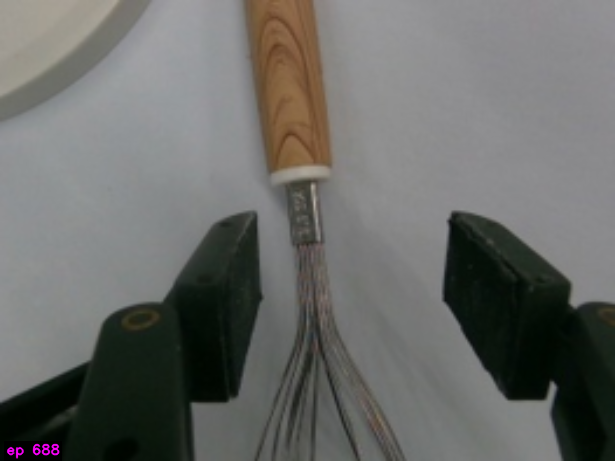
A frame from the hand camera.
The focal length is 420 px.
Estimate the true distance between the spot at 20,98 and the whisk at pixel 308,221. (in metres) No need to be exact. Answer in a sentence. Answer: The direct distance between the spot at 20,98 and the whisk at pixel 308,221 works out to 0.11 metres.
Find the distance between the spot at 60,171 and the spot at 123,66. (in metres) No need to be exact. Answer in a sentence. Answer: The direct distance between the spot at 60,171 and the spot at 123,66 works out to 0.04 metres.
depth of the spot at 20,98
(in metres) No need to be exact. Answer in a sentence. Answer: The range from the camera to the spot at 20,98 is 0.15 metres.
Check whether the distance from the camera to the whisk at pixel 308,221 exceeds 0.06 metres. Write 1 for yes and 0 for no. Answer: 1
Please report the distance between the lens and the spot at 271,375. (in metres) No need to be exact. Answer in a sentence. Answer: Measured from the camera, the spot at 271,375 is 0.15 metres away.
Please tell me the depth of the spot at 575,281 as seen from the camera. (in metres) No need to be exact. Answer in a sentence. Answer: The distance between the lens and the spot at 575,281 is 0.15 metres.
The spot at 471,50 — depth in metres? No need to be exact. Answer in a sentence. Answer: The camera is separated from the spot at 471,50 by 0.15 metres.
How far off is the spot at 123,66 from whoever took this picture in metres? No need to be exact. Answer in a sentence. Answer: The depth of the spot at 123,66 is 0.15 metres.
